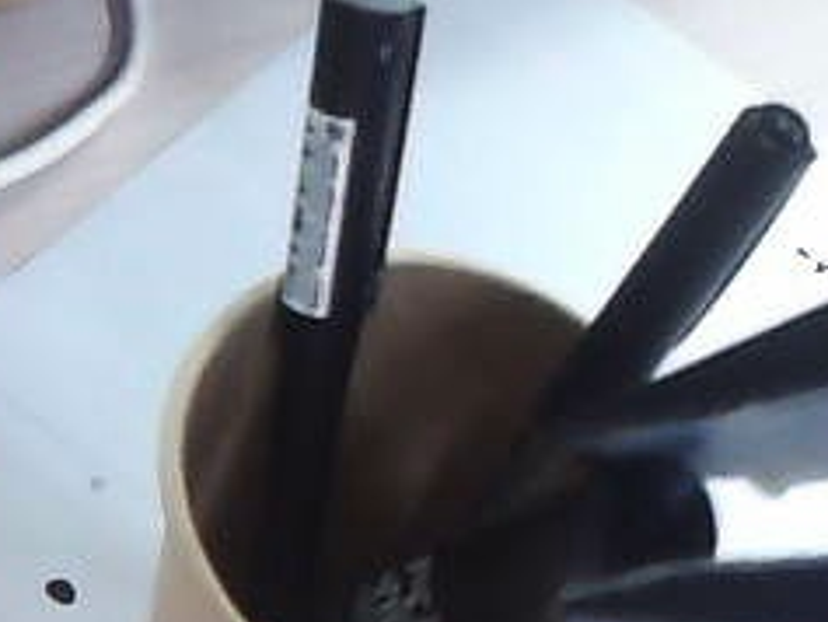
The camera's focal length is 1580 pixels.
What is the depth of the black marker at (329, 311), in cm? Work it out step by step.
Actual span ≈ 1.1 cm
Edges: (278, 303), (364, 317)
Apparent span = √((364 − 278)² + (317 − 303)²) = 87 px
Distance = focal length × actual span / apparent span = 1580 × 1.1 / 87 = 20.0 cm
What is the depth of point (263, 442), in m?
0.227
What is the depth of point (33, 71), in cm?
33.6
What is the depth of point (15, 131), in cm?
32.5
